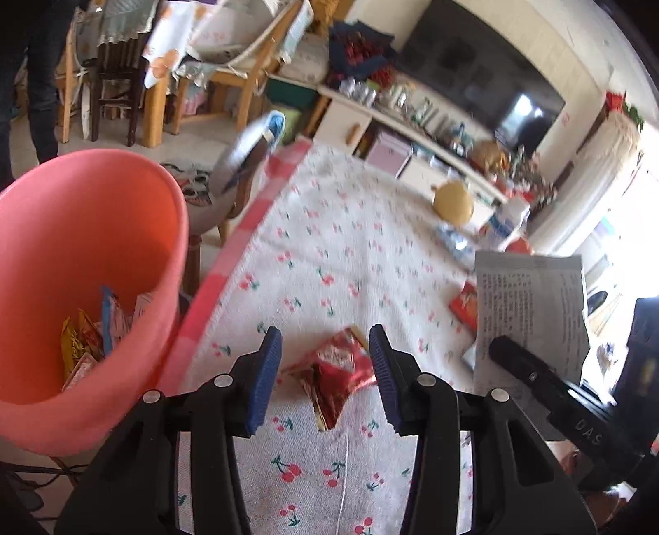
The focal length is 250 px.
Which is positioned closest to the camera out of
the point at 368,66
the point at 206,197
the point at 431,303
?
the point at 431,303

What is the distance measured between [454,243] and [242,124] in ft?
4.04

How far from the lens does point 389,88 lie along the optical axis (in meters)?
1.16

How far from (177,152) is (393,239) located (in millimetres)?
1218

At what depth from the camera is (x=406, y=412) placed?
6.6cm

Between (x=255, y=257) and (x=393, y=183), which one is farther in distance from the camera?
(x=393, y=183)

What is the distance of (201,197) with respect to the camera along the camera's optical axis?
1.605 feet

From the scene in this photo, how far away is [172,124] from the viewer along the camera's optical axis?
109.0 cm

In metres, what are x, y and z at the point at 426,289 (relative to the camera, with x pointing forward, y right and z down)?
(0.266, 0.112, 0.023)

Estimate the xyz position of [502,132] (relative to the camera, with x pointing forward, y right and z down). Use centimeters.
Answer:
(126.5, 125.2, -96.2)

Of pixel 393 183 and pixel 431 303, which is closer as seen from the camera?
pixel 431 303

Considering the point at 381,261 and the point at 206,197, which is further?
the point at 206,197

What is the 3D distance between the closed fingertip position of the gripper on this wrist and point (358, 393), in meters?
0.06

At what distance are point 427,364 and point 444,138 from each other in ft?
5.30

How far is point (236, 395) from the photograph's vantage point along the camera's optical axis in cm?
7.2

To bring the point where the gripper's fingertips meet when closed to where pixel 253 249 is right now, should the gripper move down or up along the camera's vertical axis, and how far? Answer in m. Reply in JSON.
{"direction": "up", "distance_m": 0.051}

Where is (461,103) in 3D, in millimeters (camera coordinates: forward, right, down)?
(1213, 888, -1078)

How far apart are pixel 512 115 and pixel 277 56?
5.124ft

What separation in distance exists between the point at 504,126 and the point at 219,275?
197.4 cm

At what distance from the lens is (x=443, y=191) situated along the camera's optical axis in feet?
1.34

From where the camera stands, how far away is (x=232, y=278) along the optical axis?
0.18 m

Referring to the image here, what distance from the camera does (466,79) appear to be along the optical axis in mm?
1080

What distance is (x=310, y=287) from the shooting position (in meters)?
0.20

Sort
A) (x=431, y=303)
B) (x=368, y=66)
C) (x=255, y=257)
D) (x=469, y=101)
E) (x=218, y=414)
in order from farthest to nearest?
(x=469, y=101) → (x=368, y=66) → (x=431, y=303) → (x=255, y=257) → (x=218, y=414)

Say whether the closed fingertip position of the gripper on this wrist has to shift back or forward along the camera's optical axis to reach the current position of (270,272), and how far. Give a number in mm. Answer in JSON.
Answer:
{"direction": "forward", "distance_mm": 64}

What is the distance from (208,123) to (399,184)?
146.4 cm

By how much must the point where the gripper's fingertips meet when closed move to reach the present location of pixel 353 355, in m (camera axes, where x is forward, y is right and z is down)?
(0.011, 0.016, 0.016)
